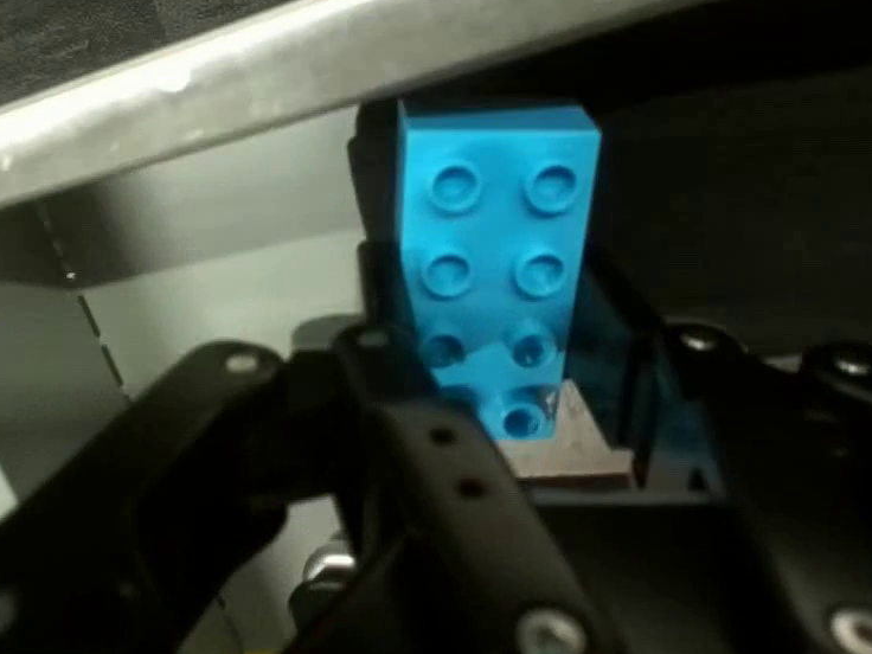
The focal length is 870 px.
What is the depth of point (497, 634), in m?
0.068
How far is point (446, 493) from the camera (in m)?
0.087
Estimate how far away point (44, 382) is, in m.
0.251
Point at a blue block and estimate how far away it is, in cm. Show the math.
Location: (499, 166)
Edges: (403, 268), (578, 273)
Size in pixels = sqrt((578 - 403)^2 + (273 - 268)^2) = 175 px
True size ≈ 3.1 cm
Distance from the camera = focal length * true size / size in pixels = 870 * 3.1 / 175 = 15.4 cm
